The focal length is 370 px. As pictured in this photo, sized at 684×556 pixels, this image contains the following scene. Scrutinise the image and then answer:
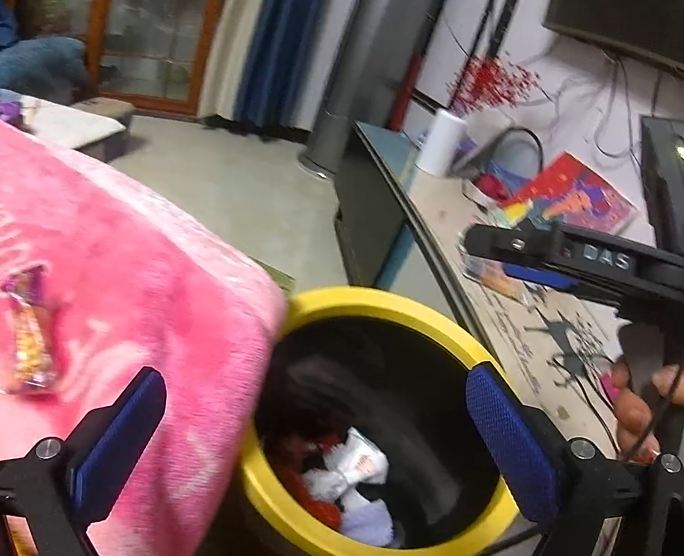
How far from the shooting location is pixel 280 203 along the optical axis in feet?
4.98

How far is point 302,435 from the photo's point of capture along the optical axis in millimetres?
430

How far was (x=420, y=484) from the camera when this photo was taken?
1.287 feet

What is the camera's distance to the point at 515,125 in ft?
3.29

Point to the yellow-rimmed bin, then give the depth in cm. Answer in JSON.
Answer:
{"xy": [390, 310], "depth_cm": 37.5}

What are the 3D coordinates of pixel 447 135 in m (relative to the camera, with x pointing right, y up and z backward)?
(0.311, 0.410, -0.990)

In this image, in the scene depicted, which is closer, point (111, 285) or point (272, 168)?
point (111, 285)

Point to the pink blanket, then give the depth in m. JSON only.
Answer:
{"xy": [120, 274], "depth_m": 0.208}

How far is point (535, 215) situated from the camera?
82.1 centimetres

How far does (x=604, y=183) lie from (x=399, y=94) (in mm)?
1325

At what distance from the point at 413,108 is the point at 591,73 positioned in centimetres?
113.4

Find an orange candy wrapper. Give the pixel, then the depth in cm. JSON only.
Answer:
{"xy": [32, 334], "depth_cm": 14.5}

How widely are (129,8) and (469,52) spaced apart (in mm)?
2020

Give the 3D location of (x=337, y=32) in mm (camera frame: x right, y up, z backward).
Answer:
(0, 1376, -1752)

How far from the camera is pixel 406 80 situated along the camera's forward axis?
1.72 meters

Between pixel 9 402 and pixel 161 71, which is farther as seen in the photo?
pixel 161 71

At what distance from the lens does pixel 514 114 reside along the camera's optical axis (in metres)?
1.01

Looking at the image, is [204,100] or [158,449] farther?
[204,100]

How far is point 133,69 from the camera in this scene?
1853mm

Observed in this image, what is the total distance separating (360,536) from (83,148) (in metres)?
0.89
